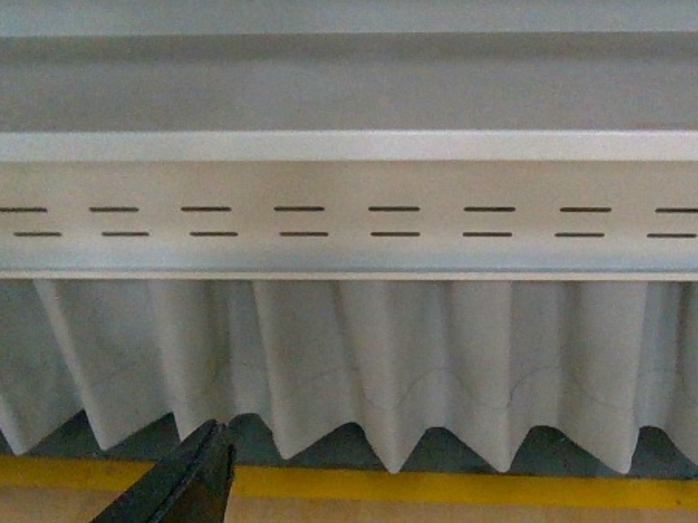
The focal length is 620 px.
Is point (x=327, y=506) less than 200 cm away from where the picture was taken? yes
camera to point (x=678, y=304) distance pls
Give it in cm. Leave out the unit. 70.4
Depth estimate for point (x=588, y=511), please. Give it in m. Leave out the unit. 0.723
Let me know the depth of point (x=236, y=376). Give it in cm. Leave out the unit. 82.2
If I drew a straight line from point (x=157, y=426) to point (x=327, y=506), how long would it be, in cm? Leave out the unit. 25.5
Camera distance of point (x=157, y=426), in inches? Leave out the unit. 32.9
